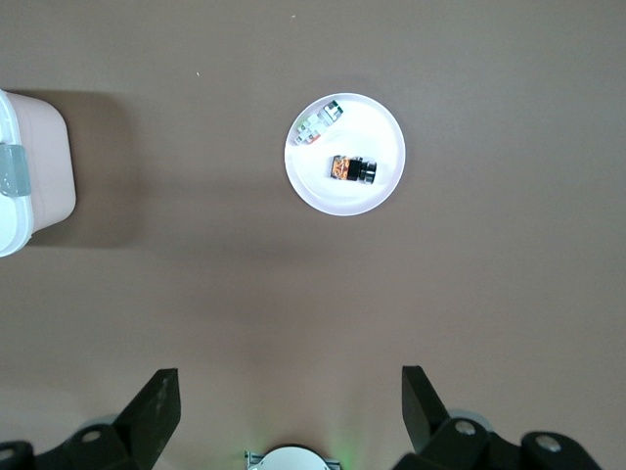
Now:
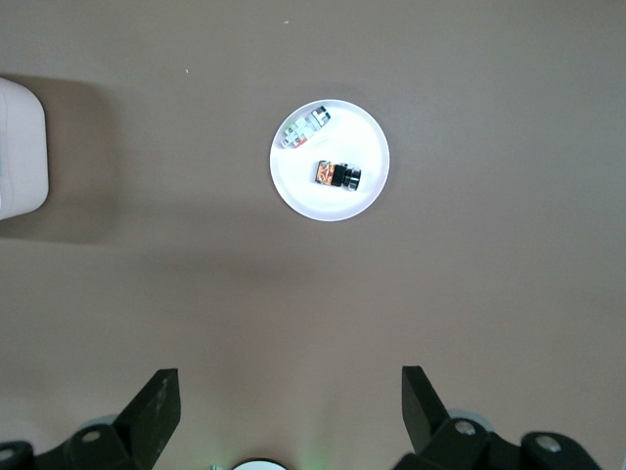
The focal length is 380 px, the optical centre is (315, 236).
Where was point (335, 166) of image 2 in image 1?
[350, 161]
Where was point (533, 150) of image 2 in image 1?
[557, 131]
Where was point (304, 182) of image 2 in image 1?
[320, 178]
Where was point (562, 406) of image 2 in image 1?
[593, 391]
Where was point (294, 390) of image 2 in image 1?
[321, 380]
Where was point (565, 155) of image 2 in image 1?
[592, 134]
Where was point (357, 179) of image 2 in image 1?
[373, 172]
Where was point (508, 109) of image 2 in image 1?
[528, 89]
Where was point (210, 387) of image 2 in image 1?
[240, 379]
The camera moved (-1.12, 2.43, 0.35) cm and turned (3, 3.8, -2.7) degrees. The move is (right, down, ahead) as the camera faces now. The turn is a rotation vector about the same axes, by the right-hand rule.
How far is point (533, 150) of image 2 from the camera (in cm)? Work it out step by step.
Match in image 1: (557, 131)
Lens distortion: small
Without the rotation = (557, 131) rotated by (-3, -3.8, 2.7) degrees = (524, 166)
Parallax in y = 166 − 150 = 16 px
Pixels from centre = 166 − 236 = -70 px
Depth = (focal length × move down − pixels from centre × move ahead) / parallax = (380 × 2.43 − (-70) × 0.35) / 16 = (923.4 − (-24.5)) / 16 = 947.9 / 16 = 59.2 cm
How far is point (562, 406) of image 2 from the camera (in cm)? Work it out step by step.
Match in image 1: (593, 391)
Lens distortion: small
Without the rotation = (593, 391) rotated by (-3, -3.8, 2.7) degrees = (554, 419)
Parallax in y = 419 − 406 = 13 px
Pixels from centre = 419 − 236 = 183 px
Depth = (focal length × move down − pixels from centre × move ahead) / parallax = (380 × 2.43 − 183 × 0.35) / 13 = (923.4 − 64.05) / 13 = 859.35 / 13 = 66.1 cm
